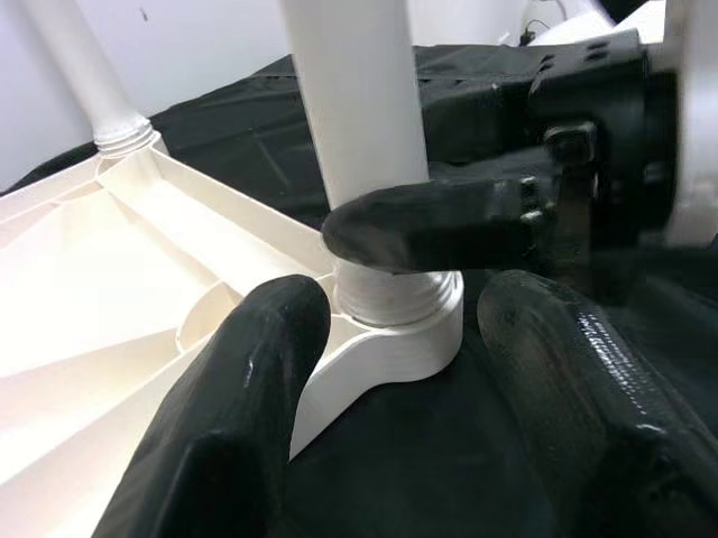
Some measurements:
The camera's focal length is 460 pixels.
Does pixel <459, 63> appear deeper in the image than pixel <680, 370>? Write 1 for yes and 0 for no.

1

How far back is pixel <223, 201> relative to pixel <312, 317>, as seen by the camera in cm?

Approximately 19.6 cm

